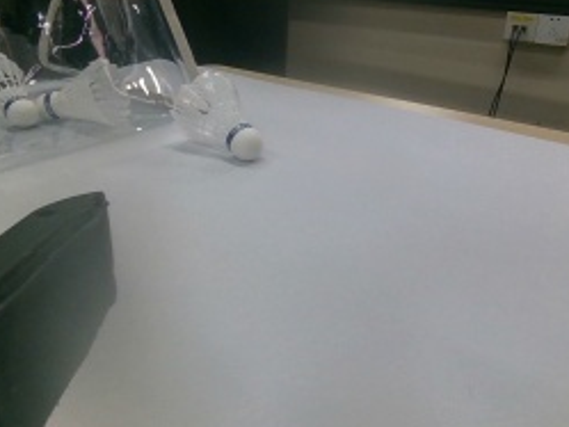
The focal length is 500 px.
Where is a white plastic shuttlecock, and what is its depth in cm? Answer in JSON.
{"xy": [206, 110], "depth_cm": 39.2}
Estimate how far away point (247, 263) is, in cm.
26.4
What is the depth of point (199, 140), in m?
0.40
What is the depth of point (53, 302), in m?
0.06
